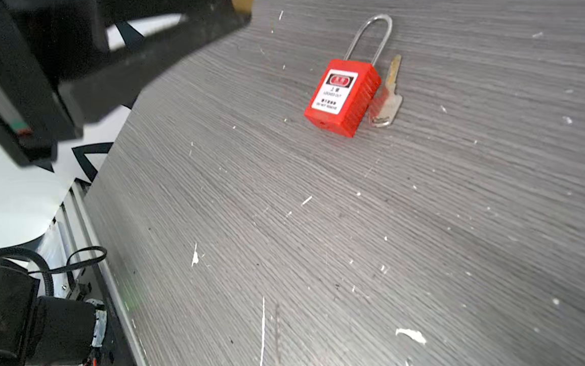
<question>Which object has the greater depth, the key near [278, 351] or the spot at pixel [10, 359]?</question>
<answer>That's the spot at pixel [10, 359].</answer>
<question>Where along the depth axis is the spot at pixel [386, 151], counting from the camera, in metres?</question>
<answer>The spot at pixel [386, 151] sits about 0.232 metres away.</answer>
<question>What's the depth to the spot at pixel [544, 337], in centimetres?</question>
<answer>Approximately 14.9 centimetres.</answer>
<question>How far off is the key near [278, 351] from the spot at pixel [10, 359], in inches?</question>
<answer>9.2 inches</answer>
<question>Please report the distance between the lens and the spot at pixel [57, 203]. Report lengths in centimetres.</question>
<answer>I'd say 58.6 centimetres.</answer>
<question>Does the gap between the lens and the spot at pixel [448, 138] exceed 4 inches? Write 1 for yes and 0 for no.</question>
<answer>1</answer>
